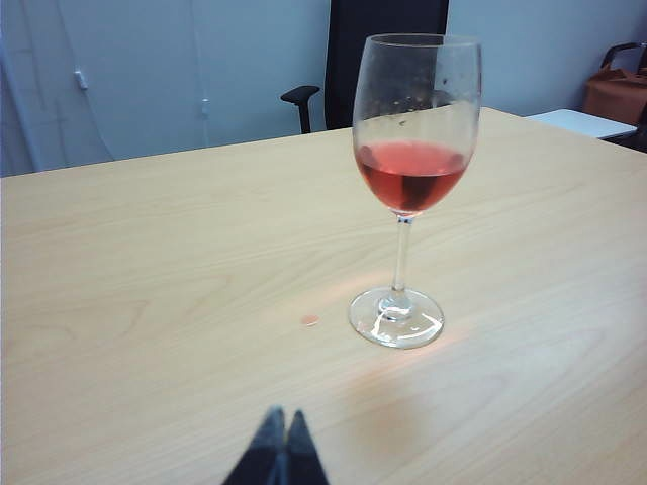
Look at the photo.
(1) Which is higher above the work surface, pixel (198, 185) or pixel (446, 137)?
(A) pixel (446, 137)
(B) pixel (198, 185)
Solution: A
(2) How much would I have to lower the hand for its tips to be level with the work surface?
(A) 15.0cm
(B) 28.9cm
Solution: A
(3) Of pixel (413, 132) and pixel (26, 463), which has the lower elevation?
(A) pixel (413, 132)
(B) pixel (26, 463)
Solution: B
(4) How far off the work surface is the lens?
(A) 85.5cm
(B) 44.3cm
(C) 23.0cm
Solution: C
